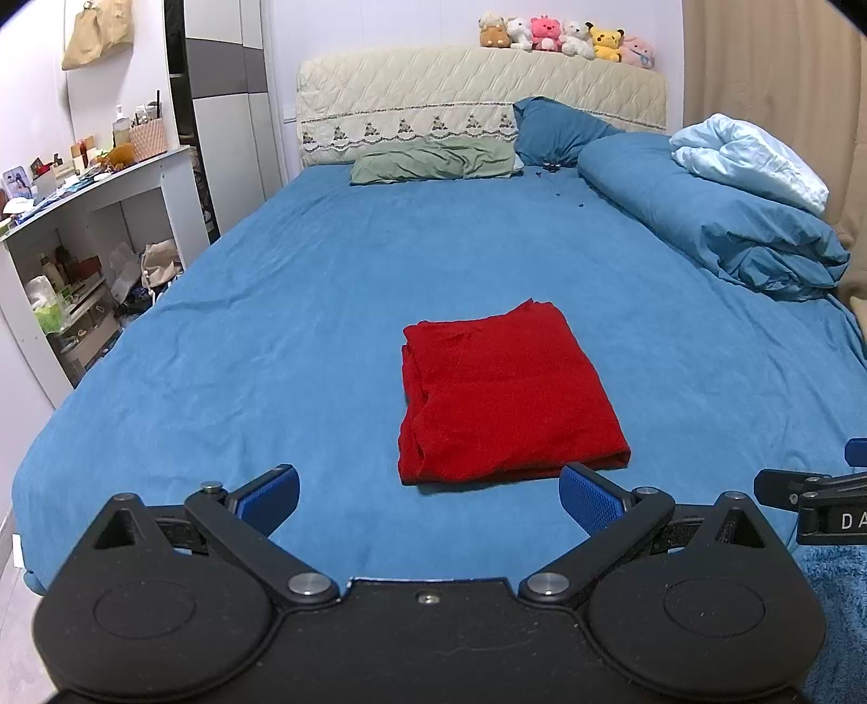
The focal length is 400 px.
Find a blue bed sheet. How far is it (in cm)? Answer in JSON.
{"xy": [270, 324], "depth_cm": 61.5}
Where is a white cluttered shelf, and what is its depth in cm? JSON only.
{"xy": [103, 216], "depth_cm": 96.5}
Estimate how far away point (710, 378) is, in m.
0.459
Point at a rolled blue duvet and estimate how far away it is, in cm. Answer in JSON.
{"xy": [715, 222], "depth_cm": 63.8}
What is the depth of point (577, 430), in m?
0.371
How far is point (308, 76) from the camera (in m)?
1.505
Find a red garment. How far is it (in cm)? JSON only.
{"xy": [506, 392], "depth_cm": 42.1}
